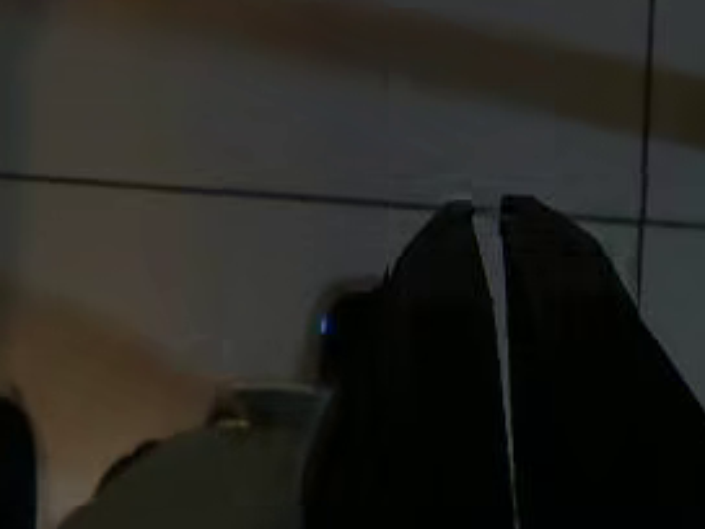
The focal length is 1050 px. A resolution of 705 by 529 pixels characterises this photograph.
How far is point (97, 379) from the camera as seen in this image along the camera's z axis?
686 mm

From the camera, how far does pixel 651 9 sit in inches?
26.12

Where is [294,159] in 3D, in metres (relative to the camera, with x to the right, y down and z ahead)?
(-0.038, -0.069, 0.680)

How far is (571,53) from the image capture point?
0.668 m

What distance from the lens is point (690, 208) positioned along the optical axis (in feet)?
2.170

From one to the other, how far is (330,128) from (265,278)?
0.106 metres

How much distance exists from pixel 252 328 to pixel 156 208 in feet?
0.327

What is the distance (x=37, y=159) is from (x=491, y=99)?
30.2 cm

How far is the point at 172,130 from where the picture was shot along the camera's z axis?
0.684 meters

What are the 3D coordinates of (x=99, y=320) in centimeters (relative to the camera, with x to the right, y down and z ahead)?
(-16.2, 3.4, 68.6)

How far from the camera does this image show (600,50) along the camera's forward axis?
2.187 ft

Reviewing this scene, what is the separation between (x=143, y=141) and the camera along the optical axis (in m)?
0.685

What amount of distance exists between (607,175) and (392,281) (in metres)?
0.596

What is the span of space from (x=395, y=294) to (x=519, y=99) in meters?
0.598

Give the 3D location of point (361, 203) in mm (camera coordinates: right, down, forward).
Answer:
(7, -40, 677)

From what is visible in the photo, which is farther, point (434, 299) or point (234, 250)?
point (234, 250)

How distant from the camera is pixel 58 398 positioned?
0.689 m

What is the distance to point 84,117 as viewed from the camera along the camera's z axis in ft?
2.260

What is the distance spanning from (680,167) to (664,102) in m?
0.043
